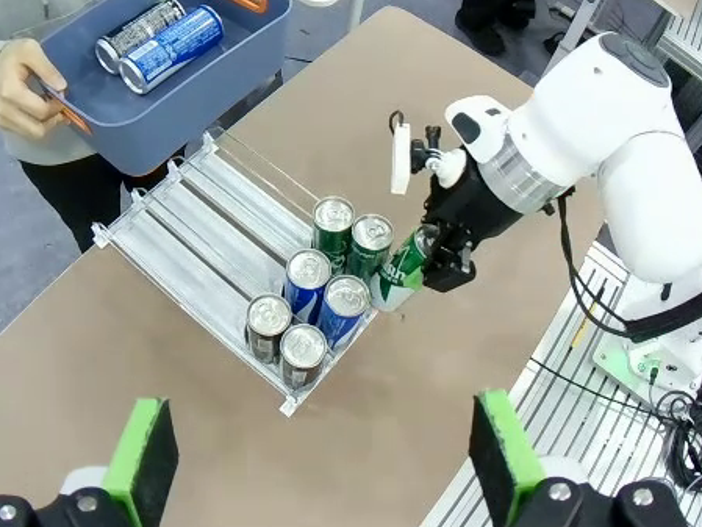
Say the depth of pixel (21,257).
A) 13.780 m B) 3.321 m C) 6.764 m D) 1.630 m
D

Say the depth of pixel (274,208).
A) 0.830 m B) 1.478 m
A

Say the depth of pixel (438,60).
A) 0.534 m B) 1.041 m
B

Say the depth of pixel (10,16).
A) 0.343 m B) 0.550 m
B

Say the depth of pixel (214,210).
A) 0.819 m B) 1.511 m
A

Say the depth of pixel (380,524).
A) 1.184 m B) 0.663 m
B

